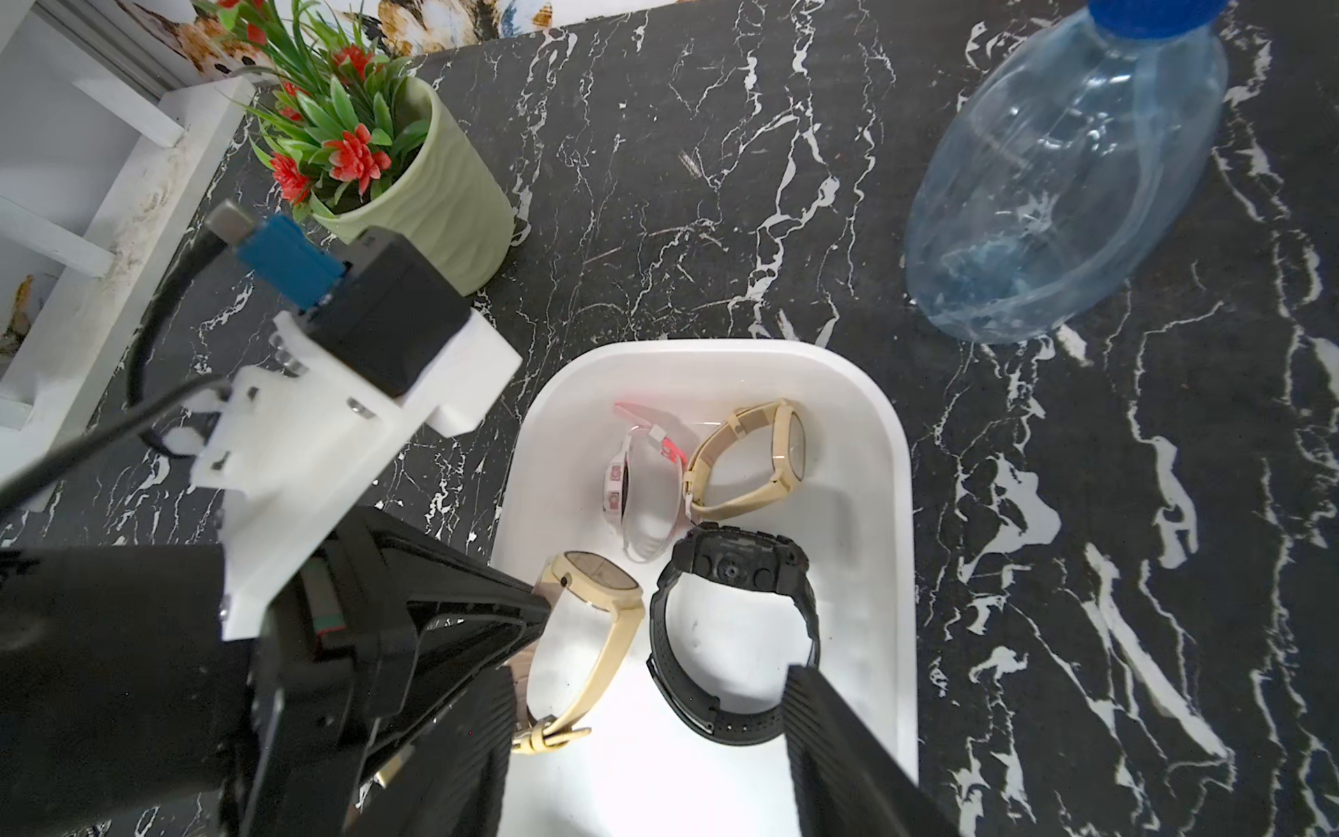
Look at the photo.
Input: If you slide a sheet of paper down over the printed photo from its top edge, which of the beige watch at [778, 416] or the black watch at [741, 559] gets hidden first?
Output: the beige watch
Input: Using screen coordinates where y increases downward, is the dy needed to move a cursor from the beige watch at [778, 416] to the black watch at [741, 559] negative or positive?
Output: positive
